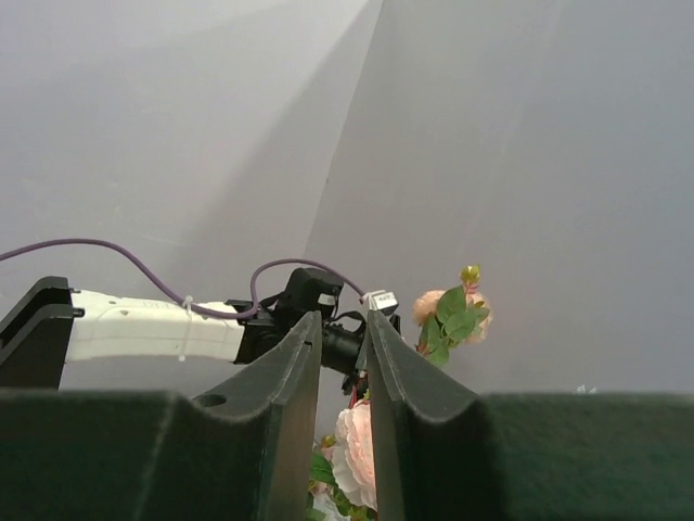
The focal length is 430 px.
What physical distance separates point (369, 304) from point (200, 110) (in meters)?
0.459

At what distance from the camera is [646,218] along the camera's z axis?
53.3 cm

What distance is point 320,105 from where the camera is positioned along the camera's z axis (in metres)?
0.894

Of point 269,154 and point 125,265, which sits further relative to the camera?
point 269,154

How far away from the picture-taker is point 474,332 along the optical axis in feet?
1.841

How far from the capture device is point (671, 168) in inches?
20.47

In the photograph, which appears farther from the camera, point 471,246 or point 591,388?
point 471,246

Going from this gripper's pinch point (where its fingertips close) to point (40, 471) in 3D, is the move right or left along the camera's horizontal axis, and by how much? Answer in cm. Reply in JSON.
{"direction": "left", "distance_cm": 2.1}

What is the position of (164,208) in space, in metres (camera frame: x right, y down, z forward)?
(-0.332, -0.102, 0.770)

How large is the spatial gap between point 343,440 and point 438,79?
69.2 centimetres

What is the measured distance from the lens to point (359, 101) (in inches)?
36.25

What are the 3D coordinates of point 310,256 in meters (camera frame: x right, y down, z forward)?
(-0.085, -0.020, 0.992)

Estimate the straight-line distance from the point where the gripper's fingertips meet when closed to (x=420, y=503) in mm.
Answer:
91

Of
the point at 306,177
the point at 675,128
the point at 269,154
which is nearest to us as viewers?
the point at 675,128

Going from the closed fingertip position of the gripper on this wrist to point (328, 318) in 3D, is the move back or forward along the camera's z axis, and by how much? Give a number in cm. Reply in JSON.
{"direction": "forward", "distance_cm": 42.8}

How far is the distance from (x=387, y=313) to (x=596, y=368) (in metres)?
0.290

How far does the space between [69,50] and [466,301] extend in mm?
665

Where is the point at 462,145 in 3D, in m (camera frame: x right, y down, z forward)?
(0.197, -0.205, 0.729)

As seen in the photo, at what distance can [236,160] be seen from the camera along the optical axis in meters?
0.822

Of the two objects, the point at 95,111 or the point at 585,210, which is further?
the point at 95,111

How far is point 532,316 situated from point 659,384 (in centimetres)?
17.0

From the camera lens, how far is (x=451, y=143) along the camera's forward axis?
745 millimetres

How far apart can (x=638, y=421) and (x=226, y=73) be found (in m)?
0.839

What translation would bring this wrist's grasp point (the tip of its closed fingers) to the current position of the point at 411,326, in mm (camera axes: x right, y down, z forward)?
(117, 90, 621)

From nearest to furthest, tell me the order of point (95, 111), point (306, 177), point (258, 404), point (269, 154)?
point (258, 404) < point (95, 111) < point (269, 154) < point (306, 177)

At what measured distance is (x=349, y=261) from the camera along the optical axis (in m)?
0.903

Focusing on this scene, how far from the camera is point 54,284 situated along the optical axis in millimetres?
424
